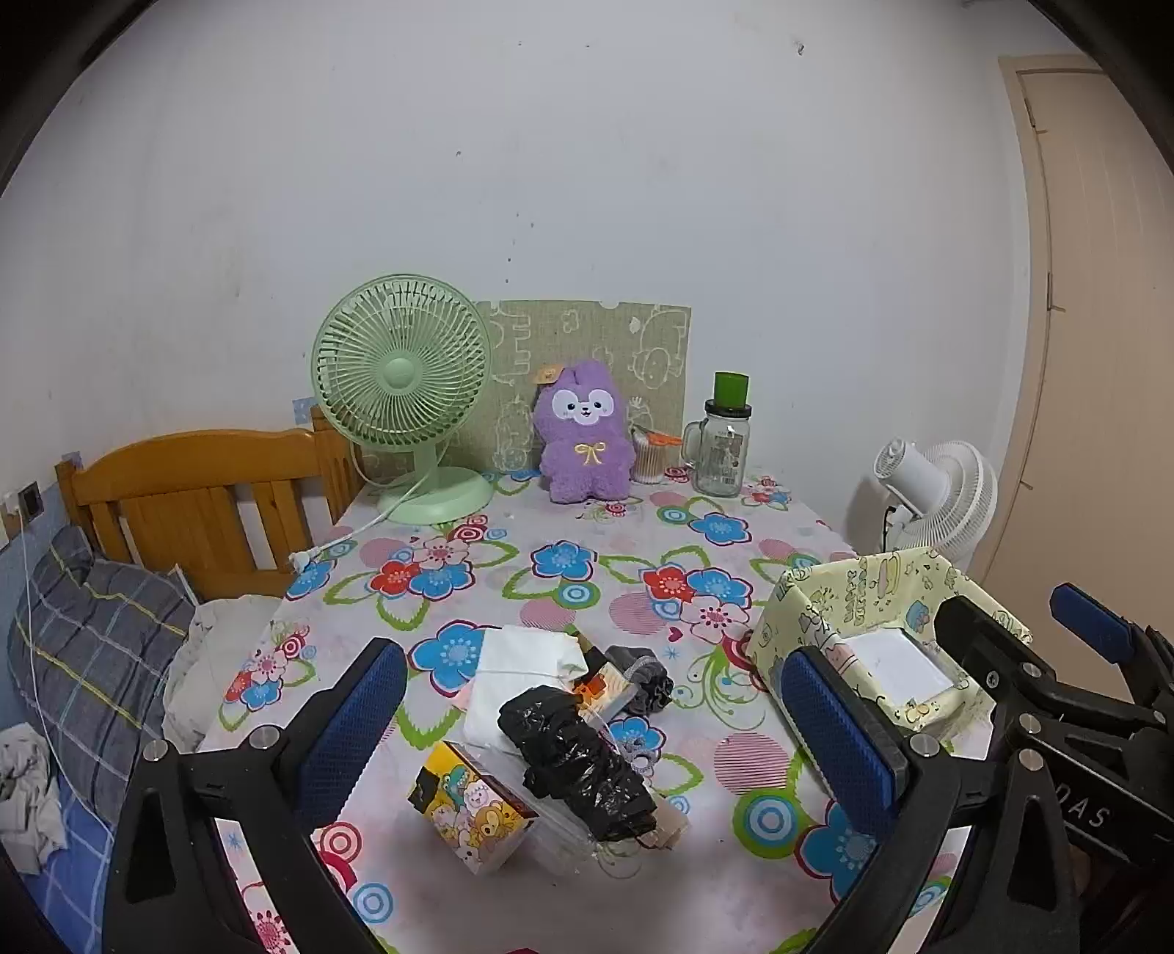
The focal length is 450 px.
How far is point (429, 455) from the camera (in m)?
0.60
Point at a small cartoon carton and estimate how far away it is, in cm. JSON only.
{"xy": [470, 804], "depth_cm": 20.6}
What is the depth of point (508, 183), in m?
0.55
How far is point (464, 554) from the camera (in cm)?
51.1
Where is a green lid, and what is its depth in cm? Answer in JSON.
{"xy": [731, 390], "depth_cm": 61.4}
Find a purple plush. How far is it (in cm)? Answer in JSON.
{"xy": [585, 441], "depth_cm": 62.6}
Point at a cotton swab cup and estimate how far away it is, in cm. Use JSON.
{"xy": [650, 459], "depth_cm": 69.8}
